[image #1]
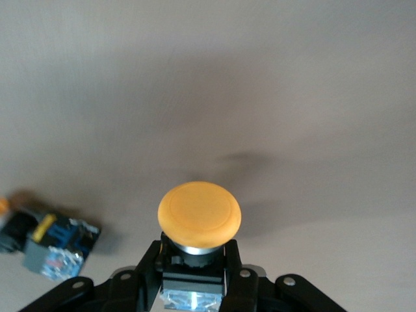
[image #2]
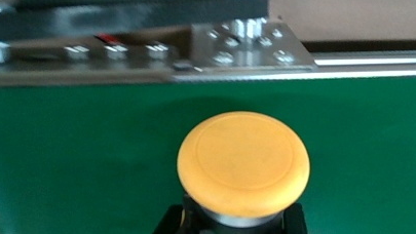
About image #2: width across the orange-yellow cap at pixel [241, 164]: 4.1 centimetres.
